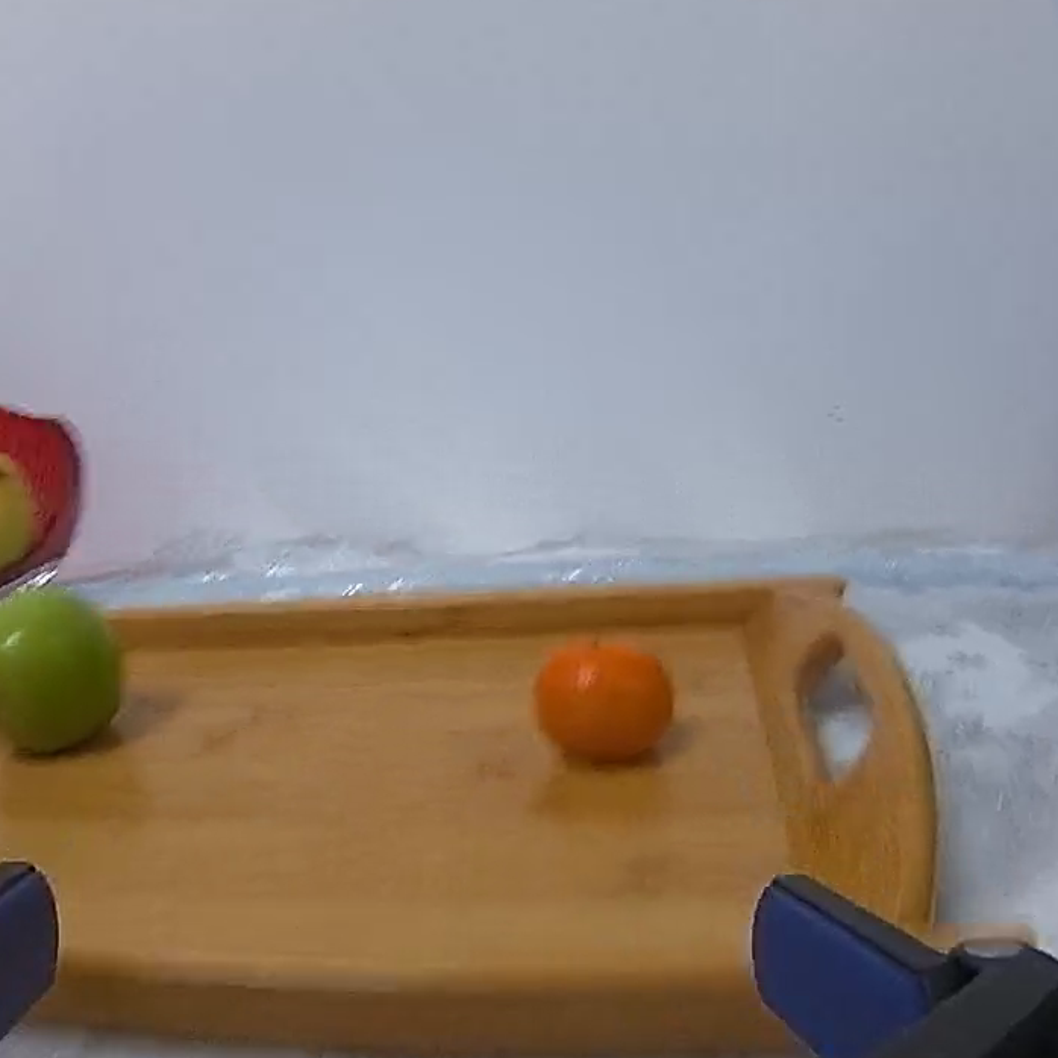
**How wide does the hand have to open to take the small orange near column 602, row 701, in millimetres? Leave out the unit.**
42

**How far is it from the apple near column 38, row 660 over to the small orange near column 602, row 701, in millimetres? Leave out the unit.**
188

